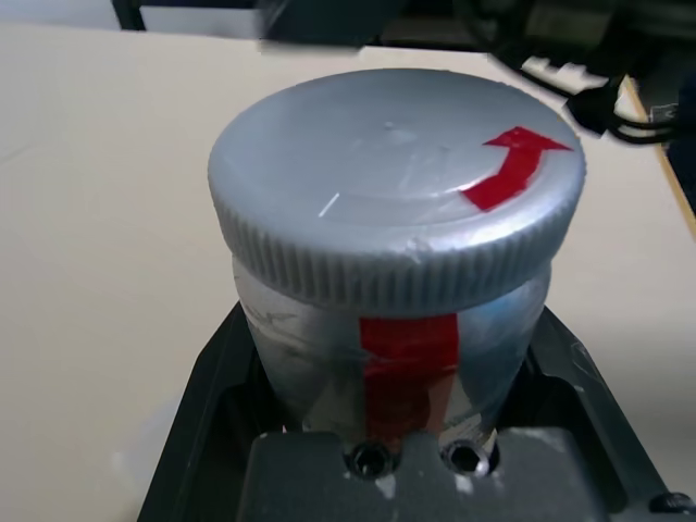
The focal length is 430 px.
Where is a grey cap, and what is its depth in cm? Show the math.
Location: (387, 190)
Endpoints: (212, 193), (580, 193)
Apparent size = 580 - 212 = 368 px
Actual size ≈ 5.4 cm
Distance = focal length × actual size / apparent size = 430 × 5.4 / 368 = 6.3 cm
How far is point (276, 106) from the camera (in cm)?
7.8
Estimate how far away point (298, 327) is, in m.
0.067
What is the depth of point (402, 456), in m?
0.061
